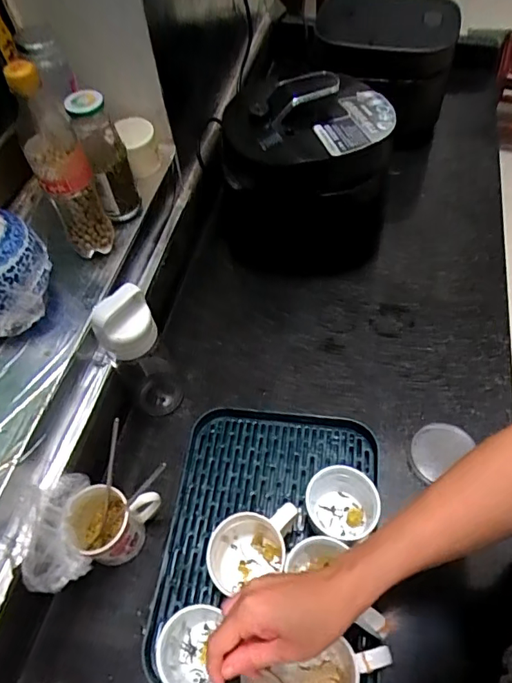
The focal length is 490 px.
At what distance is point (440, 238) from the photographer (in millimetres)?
864

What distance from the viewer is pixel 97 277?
0.648 meters

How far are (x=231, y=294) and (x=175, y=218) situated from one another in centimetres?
15.6

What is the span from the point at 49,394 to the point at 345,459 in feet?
1.234

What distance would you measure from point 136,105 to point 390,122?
14.52 inches

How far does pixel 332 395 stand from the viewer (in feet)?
2.314

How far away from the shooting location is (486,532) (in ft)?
1.168

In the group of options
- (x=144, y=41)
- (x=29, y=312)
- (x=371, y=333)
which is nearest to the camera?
(x=29, y=312)

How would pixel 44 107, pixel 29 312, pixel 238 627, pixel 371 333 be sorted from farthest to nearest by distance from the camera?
pixel 371 333 > pixel 29 312 > pixel 44 107 > pixel 238 627

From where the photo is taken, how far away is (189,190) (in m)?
0.829

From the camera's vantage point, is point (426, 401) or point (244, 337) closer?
point (426, 401)

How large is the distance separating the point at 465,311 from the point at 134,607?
623mm

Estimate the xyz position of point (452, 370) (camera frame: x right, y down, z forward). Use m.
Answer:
(0.289, 0.043, 0.714)

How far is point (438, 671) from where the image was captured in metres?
0.544

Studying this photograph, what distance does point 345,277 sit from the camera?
2.741 ft

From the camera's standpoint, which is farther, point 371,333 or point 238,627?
point 371,333

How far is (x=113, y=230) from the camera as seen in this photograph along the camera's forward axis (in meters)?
0.660

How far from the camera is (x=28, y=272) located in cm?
54.7

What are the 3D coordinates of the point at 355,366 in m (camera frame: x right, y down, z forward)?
(0.149, 0.037, 0.730)

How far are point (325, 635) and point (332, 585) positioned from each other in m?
0.032

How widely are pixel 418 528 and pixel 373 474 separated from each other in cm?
26.7

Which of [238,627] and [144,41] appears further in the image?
[144,41]

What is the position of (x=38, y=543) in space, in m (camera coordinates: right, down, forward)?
(-0.227, 0.211, 0.507)
